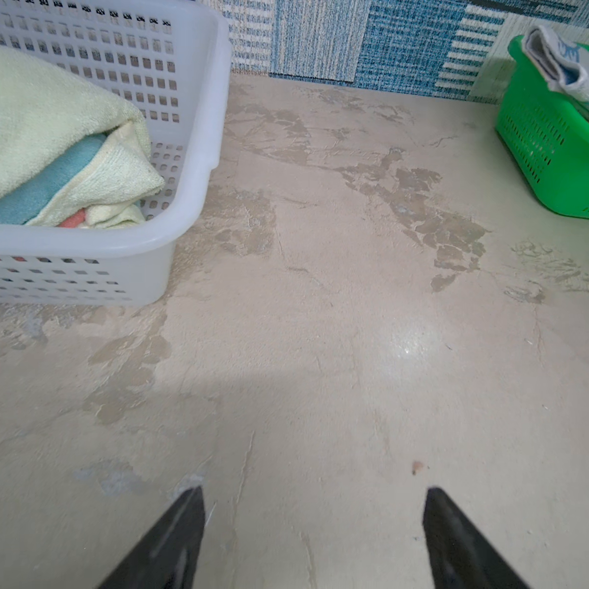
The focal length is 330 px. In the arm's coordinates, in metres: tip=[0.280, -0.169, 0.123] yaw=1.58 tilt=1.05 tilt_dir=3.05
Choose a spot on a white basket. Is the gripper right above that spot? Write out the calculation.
White basket: at (151, 50)
Going straight down, the gripper lands at: (276, 496)
Gap right in the picture: about -0.133 m
Gap up in the picture: about 0.315 m
Picture right, in the arm's axes = (cos(yaw), sin(yaw)) = (cos(1.58), sin(1.58)) = (-0.009, 1.000)
Picture up, in the arm's axes = (-sin(yaw), cos(yaw)) = (-1.000, -0.009)
Move = gap right * picture right + gap up * picture up = -0.133 * (-0.009, 1.000) + 0.315 * (-1.000, -0.009) = (-0.314, -0.136) m
Goal = tip + move = (0.280, -0.169) + (-0.314, -0.136) = (-0.034, -0.305) m
Length of the move = sqrt((-0.314)^2 + (-0.136)^2) = 0.342 m
Lined up (within 0.02 m)? 0.342 >= 0.02, so no
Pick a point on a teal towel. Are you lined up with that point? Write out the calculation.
Teal towel: at (20, 205)
Going straight down, the gripper lands at: (276, 496)
Gap right in the picture: about -0.159 m
Gap up in the picture: about 0.130 m
Picture right, in the arm's axes = (cos(yaw), sin(yaw)) = (cos(1.58), sin(1.58)) = (-0.009, 1.000)
Picture up, in the arm's axes = (-sin(yaw), cos(yaw)) = (-1.000, -0.009)
Move = gap right * picture right + gap up * picture up = -0.159 * (-0.009, 1.000) + 0.130 * (-1.000, -0.009) = (-0.129, -0.160) m
Goal = tip + move = (0.280, -0.169) + (-0.129, -0.160) = (0.151, -0.329) m
Length of the move = sqrt((-0.129)^2 + (-0.160)^2) = 0.206 m
Lined up (within 0.02 m)? 0.206 >= 0.02, so no
